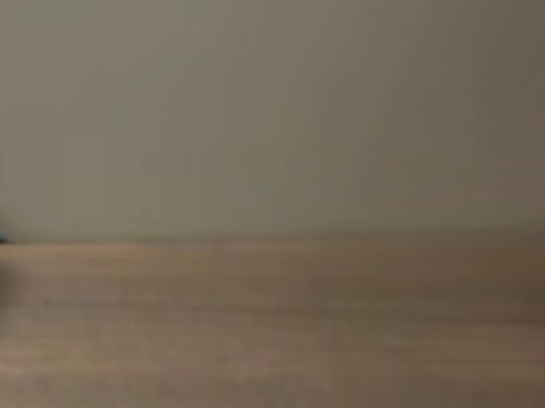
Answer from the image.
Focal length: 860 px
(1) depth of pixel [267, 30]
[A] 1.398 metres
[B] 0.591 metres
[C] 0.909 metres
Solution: B
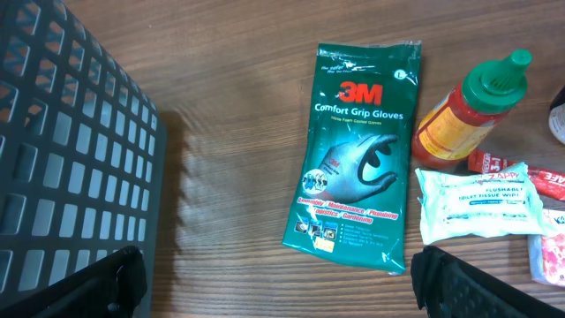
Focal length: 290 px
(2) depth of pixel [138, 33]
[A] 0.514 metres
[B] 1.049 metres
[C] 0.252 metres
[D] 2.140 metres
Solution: A
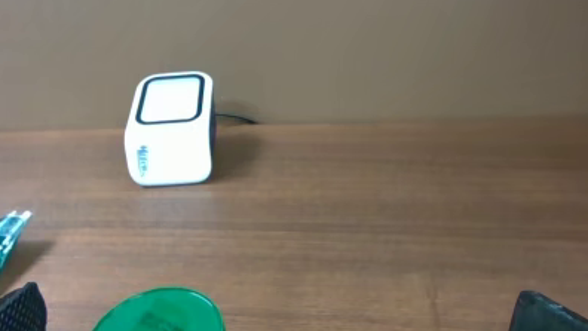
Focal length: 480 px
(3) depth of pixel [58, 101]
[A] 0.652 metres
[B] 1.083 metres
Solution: A
